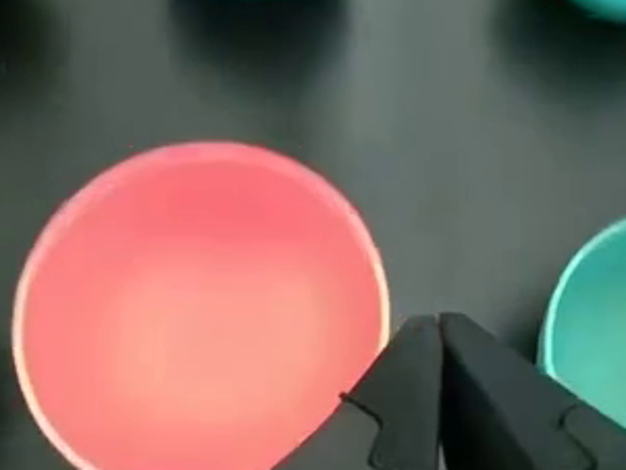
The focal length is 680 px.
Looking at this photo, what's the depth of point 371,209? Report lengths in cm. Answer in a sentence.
From the viewpoint of this photo, point 371,209 is 40.0 centimeters away.
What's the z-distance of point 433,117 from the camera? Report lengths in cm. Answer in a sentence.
The camera is separated from point 433,117 by 42.6 centimeters.
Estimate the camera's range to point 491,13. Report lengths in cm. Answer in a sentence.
From the viewpoint of this photo, point 491,13 is 45.8 centimeters away.
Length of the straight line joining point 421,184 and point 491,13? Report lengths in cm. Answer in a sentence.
Going straight from point 421,184 to point 491,13 covers 14.5 centimeters.
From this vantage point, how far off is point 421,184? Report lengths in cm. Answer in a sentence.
The camera sees point 421,184 at a depth of 40.7 centimeters.
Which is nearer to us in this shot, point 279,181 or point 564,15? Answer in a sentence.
Of point 564,15 and point 279,181, the one nearer the lens is point 279,181.
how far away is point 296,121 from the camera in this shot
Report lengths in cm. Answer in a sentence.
Point 296,121 appears at a camera distance of 42.3 centimeters.
